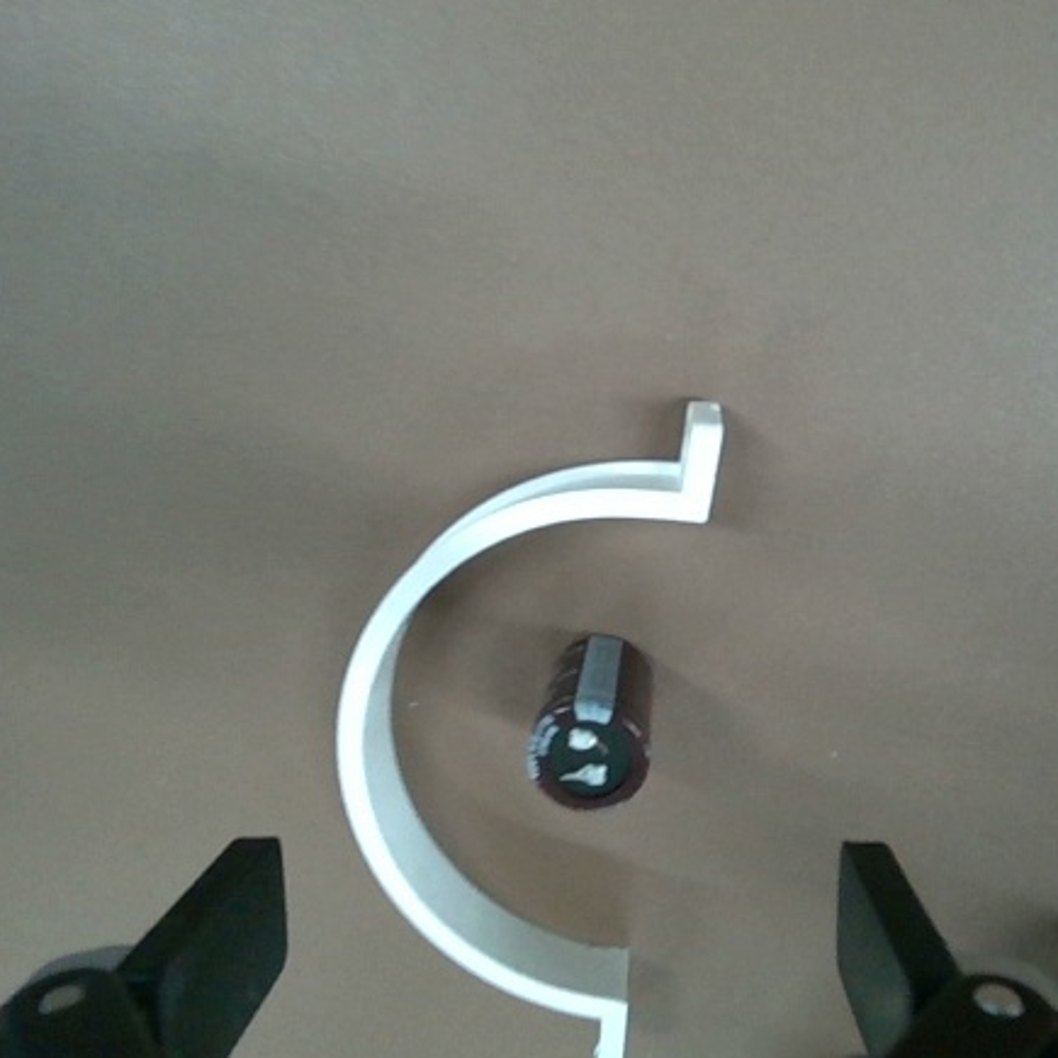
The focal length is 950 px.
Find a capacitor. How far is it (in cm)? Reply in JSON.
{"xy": [589, 752], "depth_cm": 22.6}
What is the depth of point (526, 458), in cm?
25.6
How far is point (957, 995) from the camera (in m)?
0.11
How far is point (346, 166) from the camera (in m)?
0.24
